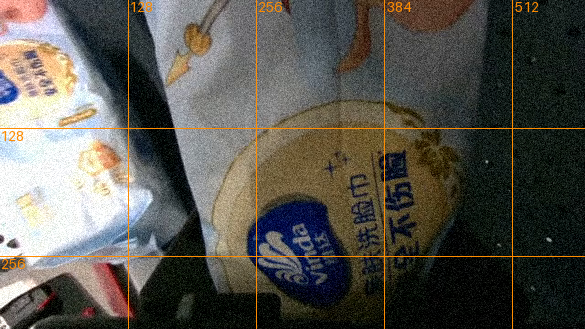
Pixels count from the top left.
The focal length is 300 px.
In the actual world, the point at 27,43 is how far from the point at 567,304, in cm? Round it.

44 cm

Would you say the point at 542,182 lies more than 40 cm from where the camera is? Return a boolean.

False

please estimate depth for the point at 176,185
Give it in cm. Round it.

27 cm

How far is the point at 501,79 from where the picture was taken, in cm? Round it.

20 cm

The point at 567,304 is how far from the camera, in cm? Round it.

23 cm

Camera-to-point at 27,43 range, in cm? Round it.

21 cm

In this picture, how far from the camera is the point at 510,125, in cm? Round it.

21 cm

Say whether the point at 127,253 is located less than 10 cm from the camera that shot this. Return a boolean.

False

